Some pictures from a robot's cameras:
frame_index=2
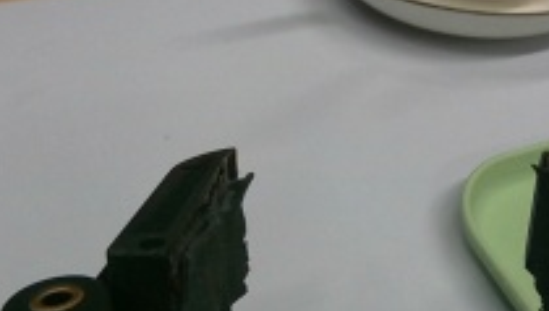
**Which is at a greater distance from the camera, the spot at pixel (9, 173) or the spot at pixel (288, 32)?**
the spot at pixel (288, 32)

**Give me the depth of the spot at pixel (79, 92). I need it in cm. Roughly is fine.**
~29 cm

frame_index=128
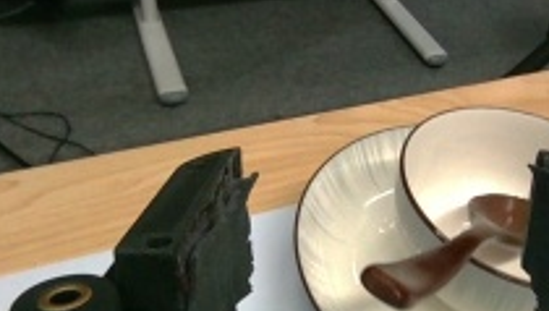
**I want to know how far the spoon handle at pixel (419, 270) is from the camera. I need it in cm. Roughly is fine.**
~16 cm

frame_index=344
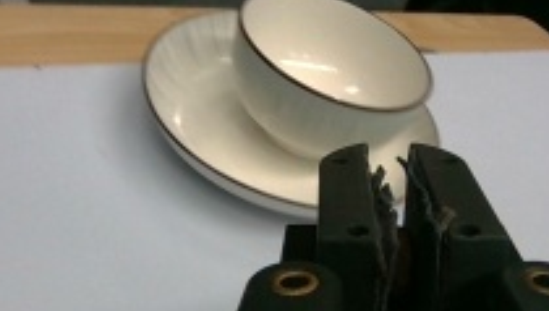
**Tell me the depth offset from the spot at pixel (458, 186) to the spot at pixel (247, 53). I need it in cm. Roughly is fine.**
~20 cm

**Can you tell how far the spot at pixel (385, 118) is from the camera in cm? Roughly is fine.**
~28 cm

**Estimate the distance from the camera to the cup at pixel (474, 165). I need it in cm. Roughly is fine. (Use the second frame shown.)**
~29 cm

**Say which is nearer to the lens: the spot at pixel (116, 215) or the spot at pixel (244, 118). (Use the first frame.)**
the spot at pixel (116, 215)

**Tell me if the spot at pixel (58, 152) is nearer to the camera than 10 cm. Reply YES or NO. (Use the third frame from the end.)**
NO

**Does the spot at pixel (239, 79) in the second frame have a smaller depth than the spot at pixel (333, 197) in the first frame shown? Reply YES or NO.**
NO

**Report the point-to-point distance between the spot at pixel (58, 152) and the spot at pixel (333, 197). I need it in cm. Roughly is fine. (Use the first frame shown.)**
~12 cm

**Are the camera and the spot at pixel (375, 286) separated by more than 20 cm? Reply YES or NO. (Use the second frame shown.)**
NO

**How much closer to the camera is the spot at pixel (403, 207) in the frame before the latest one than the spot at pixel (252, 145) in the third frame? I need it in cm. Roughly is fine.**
10 cm

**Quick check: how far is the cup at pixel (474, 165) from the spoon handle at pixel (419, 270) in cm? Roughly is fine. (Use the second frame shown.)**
~14 cm

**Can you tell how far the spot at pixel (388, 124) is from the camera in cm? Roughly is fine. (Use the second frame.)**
~42 cm

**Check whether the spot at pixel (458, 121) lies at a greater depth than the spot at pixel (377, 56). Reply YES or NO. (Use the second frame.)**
NO

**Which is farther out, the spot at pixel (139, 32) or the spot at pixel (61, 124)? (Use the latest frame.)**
the spot at pixel (139, 32)

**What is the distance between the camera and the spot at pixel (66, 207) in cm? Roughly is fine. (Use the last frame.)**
~28 cm

